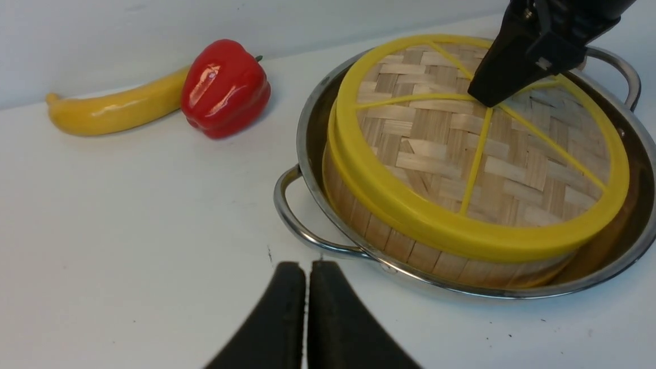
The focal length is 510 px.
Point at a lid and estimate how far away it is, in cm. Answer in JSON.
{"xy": [496, 181], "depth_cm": 33.7}
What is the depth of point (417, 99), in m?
0.380
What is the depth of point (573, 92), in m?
0.412
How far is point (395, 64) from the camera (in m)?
0.415
